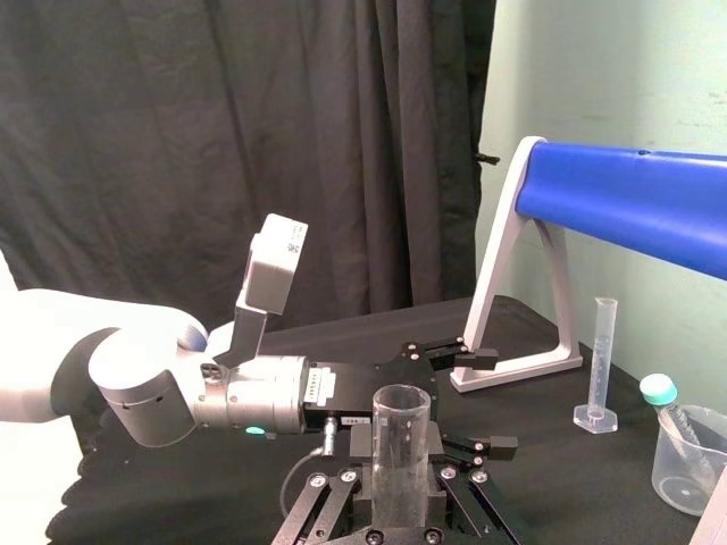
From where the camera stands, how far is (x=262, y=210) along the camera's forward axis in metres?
1.109

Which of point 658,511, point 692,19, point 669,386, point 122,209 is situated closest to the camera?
point 669,386

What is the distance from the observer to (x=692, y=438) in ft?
1.104

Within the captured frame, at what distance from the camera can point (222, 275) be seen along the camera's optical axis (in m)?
1.142

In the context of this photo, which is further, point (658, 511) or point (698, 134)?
point (698, 134)

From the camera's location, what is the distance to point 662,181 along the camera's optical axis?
0.299 meters

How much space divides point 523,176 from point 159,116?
89.5 centimetres

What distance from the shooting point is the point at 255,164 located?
1074 millimetres

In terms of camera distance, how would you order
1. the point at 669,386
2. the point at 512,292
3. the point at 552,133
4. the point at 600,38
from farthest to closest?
the point at 512,292
the point at 552,133
the point at 600,38
the point at 669,386

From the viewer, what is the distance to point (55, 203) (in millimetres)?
1060

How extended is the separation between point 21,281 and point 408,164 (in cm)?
98.1

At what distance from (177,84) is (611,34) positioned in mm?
887

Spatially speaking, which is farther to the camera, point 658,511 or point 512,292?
point 512,292

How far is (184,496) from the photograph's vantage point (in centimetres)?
40.5

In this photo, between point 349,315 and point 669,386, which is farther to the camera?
point 349,315

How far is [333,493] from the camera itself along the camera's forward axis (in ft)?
0.463

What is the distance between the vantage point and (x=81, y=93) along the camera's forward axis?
39.04 inches

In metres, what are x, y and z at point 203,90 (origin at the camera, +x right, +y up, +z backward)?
(-0.372, 0.430, -1.008)

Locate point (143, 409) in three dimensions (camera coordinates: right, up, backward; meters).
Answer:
(-0.156, -0.090, -0.309)

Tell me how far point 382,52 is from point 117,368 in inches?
30.71

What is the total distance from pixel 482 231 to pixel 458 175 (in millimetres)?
526

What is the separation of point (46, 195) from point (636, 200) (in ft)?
3.983

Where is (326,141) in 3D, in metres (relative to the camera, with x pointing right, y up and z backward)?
(-0.096, 0.322, -1.040)
